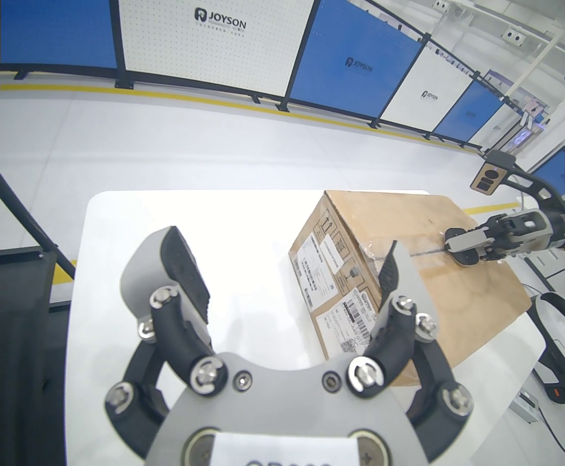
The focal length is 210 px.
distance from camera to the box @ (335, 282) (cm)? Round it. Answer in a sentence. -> The distance from the camera to the box @ (335, 282) is 28 centimeters.
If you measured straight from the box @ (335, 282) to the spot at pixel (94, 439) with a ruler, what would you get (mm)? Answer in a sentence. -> The real-world distance between the box @ (335, 282) and the spot at pixel (94, 439) is approximately 316 millimeters.
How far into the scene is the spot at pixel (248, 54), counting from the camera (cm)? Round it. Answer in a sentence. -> In camera coordinates, the spot at pixel (248, 54) has a depth of 185 centimeters.
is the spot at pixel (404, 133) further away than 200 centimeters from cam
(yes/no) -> Yes.
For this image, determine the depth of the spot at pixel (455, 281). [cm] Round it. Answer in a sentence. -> The depth of the spot at pixel (455, 281) is 27 centimeters.
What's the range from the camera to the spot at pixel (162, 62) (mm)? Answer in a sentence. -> From where the picture was taken, the spot at pixel (162, 62) is about 1694 millimeters away.
